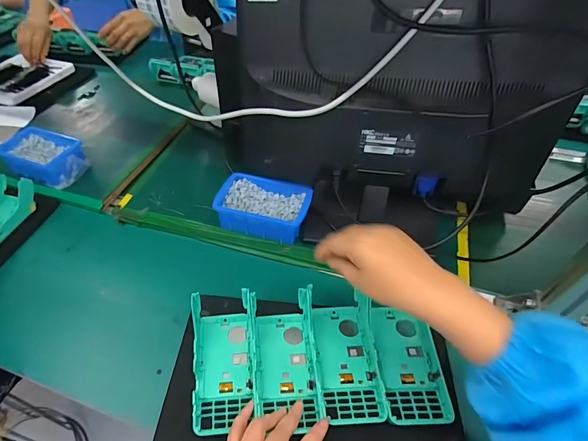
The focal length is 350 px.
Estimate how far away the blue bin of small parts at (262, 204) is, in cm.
60.0
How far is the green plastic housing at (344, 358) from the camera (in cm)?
44.2
